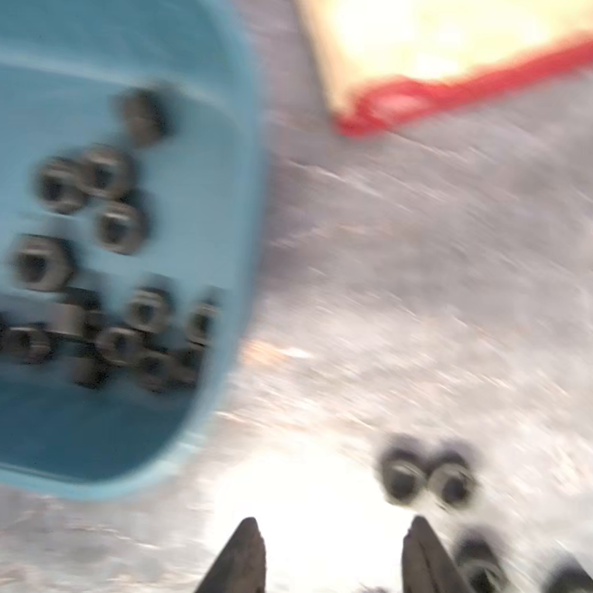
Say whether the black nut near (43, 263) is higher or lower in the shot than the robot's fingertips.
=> The black nut near (43, 263) is higher in the shot.
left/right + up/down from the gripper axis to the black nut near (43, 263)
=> The gripper should go 132mm to the left and 29mm up.
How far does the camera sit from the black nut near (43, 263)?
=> I'd say 181mm.
